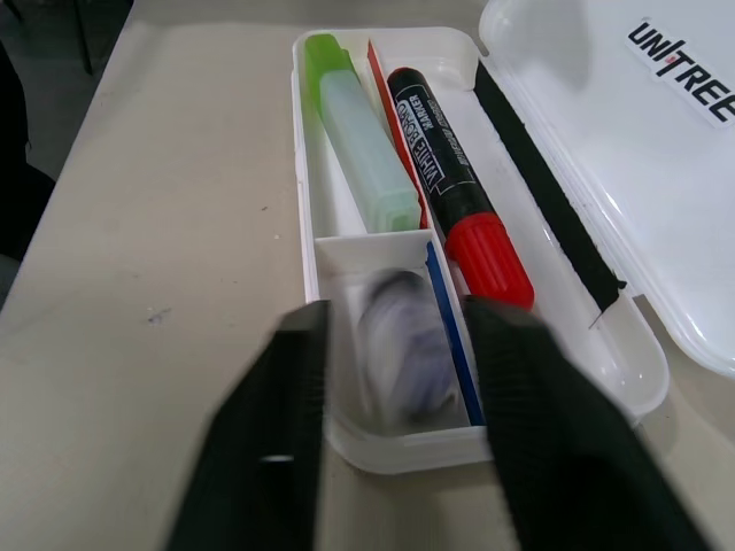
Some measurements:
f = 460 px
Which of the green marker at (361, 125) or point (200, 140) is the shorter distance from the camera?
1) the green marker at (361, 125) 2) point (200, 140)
1
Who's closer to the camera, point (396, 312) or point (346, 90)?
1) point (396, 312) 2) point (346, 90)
1
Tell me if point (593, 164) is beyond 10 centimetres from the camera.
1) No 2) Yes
2
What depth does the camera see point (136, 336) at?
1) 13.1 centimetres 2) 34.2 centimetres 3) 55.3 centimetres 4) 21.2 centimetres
1
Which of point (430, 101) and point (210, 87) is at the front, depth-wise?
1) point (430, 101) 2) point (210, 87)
1
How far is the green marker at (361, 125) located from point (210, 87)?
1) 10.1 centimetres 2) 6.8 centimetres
1
